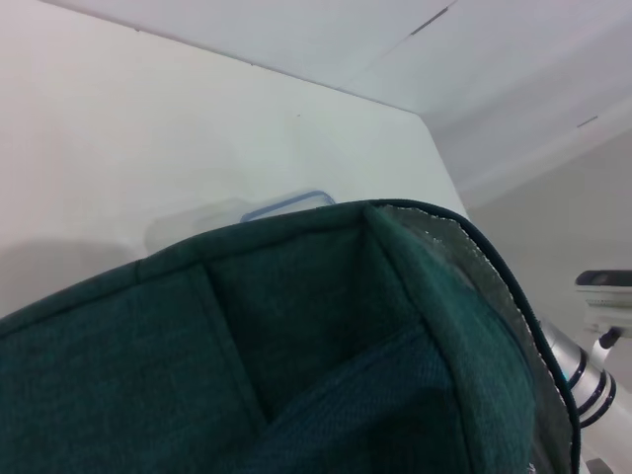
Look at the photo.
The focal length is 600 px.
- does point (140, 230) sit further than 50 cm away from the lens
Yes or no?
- no
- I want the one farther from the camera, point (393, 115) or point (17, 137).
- point (393, 115)
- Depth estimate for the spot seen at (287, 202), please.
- 50.5 cm
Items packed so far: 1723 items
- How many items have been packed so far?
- 1723 items
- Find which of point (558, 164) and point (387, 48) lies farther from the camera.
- point (558, 164)
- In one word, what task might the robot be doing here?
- Packing
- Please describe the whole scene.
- A dark green fabric item with a stitched edge, which looks like an open bag, fills the lower part of the view. Behind it is a plain white surface with a blue-edged outline on it, and pale grey areas lie beyond. At the right edge there is a white and silver object with black bands.
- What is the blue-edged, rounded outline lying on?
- It is lying on the white tabletop, just behind the dark green fabric.
